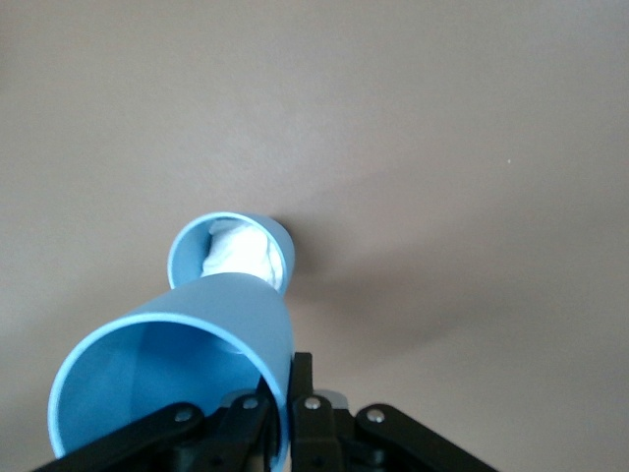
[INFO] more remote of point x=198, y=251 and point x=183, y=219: Point x=183, y=219.
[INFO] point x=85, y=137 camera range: 0.355 meters.
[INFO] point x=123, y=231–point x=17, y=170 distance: 0.121 meters.
